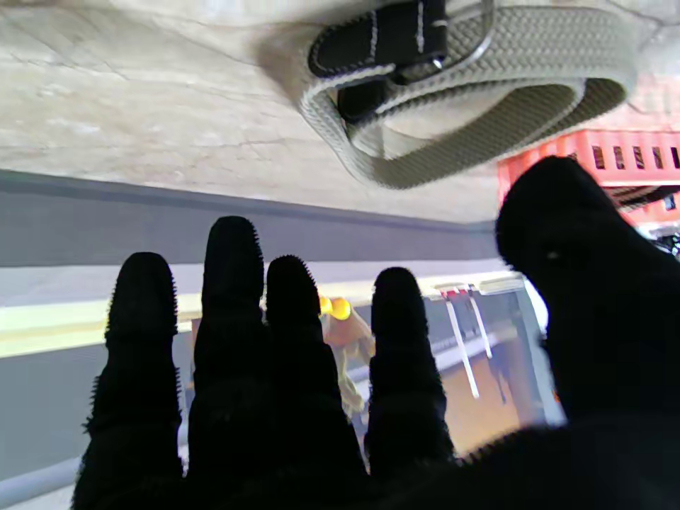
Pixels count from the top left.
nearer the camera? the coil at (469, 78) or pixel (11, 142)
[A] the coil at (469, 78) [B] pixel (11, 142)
A
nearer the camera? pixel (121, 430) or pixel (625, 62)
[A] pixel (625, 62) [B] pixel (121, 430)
B
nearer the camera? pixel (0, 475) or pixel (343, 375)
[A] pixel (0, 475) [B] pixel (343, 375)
A
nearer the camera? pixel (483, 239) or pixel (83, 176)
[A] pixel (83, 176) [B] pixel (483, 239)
A
